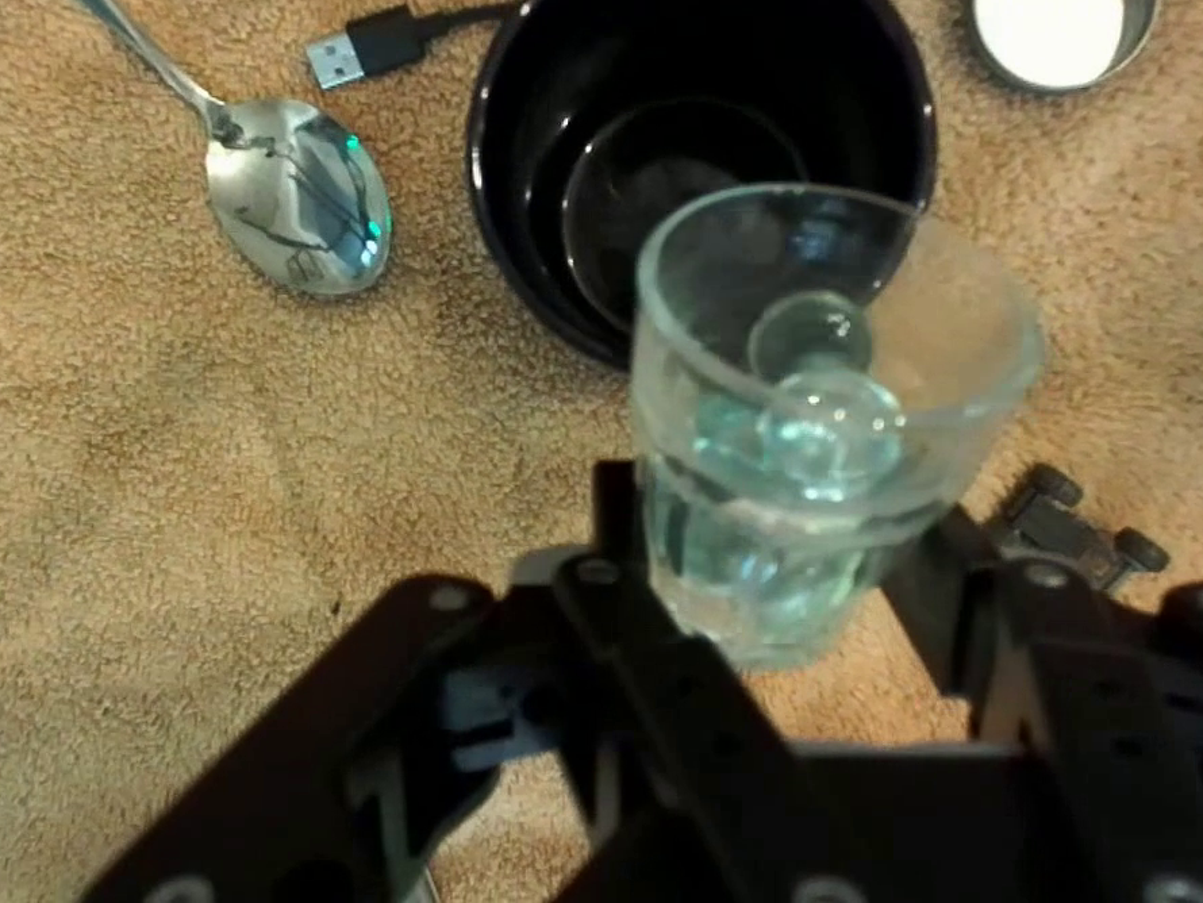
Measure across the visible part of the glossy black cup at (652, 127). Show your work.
Real span ≈ 8.1 cm
Edges: (478, 223), (887, 0)
Span in the image = √((887 − 478)² + (223 − 0)²) = 466 px
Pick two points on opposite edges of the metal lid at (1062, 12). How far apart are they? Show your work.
Real span ≈ 4.3 cm
Edges: (969, 12), (1155, 12)
Span in the image = 1155 − 969 = 186 px
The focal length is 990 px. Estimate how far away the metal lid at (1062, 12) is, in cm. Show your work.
Depth = focal length × real span / span in the image = 990 × 4.3 / 186 = 22.9 cm
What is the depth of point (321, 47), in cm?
26.2
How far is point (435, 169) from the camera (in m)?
0.271
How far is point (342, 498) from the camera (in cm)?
28.0
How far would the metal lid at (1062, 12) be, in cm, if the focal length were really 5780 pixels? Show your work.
Depth = focal length × real span / span in the image = 5780 × 4.3 / 186 = 133.6 cm
